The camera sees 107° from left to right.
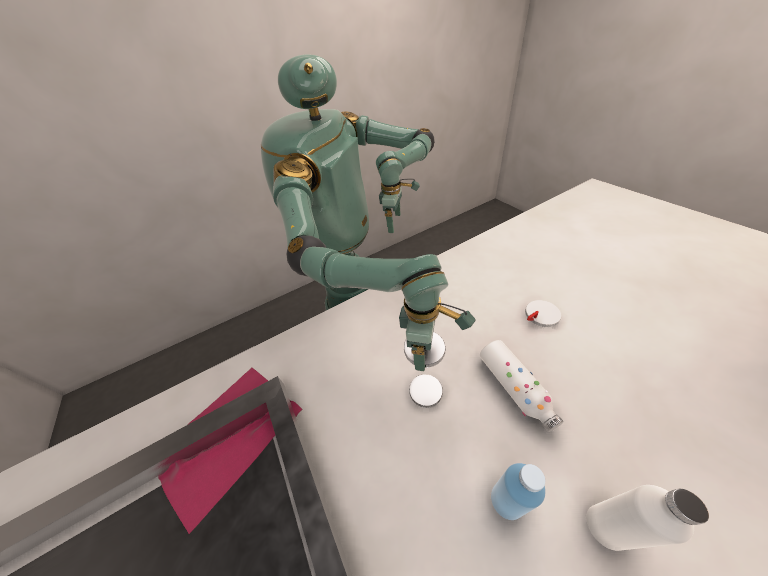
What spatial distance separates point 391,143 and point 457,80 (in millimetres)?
1464

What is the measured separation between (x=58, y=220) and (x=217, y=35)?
1210 millimetres

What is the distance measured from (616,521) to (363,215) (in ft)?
3.505

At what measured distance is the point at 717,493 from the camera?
1.899 ft

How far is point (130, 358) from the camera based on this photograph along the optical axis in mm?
2020

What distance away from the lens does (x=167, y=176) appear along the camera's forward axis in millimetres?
1545

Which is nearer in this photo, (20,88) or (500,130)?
(20,88)

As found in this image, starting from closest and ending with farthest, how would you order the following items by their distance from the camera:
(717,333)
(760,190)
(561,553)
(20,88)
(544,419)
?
(561,553)
(544,419)
(717,333)
(20,88)
(760,190)

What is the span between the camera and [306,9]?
4.758ft

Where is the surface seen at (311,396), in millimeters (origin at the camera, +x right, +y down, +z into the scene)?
(-212, 317, 826)

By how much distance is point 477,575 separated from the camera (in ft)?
1.756

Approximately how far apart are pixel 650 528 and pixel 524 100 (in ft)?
9.387

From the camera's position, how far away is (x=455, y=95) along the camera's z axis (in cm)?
215.7

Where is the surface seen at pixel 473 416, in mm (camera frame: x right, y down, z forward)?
(234, 335, 737)

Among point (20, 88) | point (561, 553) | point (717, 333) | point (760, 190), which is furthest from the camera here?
point (760, 190)

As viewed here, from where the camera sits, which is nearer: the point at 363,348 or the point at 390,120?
the point at 363,348

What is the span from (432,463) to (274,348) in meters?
0.607

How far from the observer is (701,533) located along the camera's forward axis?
1.776 feet

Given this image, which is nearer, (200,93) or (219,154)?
(200,93)

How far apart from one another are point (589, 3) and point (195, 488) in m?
3.061

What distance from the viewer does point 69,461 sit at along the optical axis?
772 millimetres

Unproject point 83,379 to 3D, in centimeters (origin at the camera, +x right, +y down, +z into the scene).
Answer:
(-205.7, 62.6, 193.4)

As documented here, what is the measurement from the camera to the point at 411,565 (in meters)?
0.555
